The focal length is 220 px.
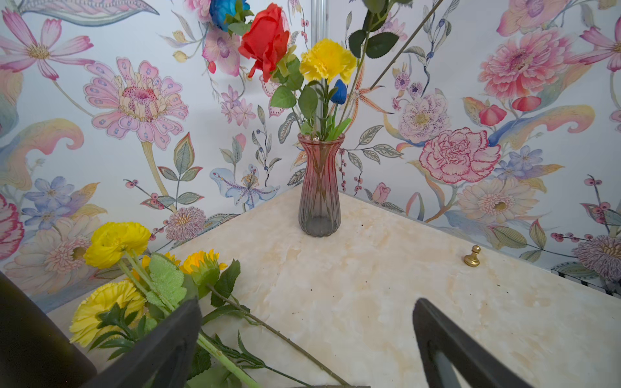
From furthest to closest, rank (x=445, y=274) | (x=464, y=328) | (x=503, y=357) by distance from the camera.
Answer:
(x=445, y=274) → (x=464, y=328) → (x=503, y=357)

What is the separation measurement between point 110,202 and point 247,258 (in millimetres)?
268

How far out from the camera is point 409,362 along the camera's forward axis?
0.289 metres

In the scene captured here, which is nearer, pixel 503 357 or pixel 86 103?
pixel 503 357

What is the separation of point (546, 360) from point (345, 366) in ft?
0.877

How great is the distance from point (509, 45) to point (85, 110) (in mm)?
755

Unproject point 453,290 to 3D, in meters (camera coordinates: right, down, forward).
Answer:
(0.256, 0.168, 0.383)

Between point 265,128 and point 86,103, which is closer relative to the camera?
point 86,103

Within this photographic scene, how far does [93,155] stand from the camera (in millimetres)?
365

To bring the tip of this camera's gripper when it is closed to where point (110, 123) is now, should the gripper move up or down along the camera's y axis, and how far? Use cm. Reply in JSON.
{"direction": "up", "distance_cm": 15.6}

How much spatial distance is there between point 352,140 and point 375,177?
134 millimetres

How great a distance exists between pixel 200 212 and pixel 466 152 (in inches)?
25.73

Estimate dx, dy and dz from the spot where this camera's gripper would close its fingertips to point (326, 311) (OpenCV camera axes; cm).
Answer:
(3.0, 13.5, 25.6)

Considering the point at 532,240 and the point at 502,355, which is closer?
the point at 502,355

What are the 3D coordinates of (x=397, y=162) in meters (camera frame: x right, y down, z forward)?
(0.259, -0.071, 0.630)

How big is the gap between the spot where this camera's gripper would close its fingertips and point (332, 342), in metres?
0.268

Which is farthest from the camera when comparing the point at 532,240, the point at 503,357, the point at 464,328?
the point at 532,240

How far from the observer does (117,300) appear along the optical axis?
269mm

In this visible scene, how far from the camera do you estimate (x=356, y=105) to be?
0.658m

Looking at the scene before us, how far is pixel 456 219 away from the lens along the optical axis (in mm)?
574

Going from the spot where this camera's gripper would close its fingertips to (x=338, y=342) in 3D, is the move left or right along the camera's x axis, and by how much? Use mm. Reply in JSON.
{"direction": "right", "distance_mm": 43}

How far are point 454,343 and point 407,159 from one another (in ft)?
1.966

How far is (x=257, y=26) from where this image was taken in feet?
0.885

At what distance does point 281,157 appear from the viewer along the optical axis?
0.693 meters

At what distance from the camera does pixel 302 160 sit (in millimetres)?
774

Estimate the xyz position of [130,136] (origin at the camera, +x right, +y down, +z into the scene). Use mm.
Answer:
(-322, -89, 395)

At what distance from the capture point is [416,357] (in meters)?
0.294
